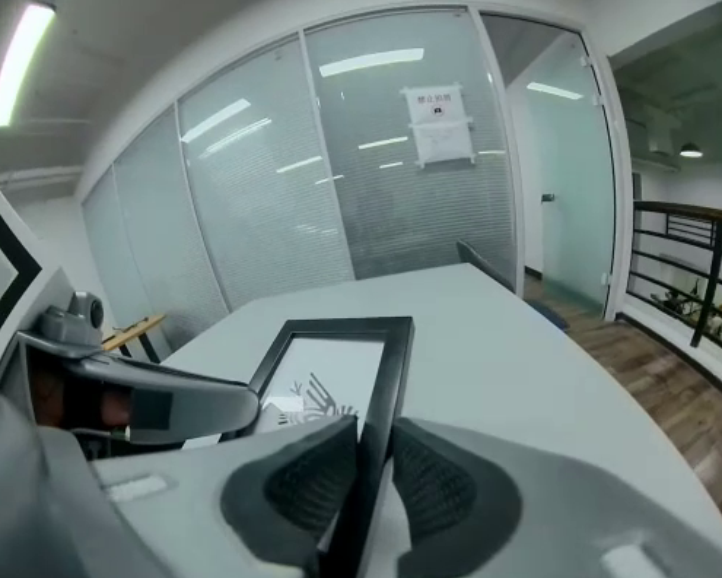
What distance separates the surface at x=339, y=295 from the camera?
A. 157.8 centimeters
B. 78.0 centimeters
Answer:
B. 78.0 centimeters
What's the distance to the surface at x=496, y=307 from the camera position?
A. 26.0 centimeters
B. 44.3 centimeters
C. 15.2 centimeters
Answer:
B. 44.3 centimeters
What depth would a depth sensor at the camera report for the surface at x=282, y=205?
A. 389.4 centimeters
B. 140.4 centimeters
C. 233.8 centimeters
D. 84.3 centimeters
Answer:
B. 140.4 centimeters
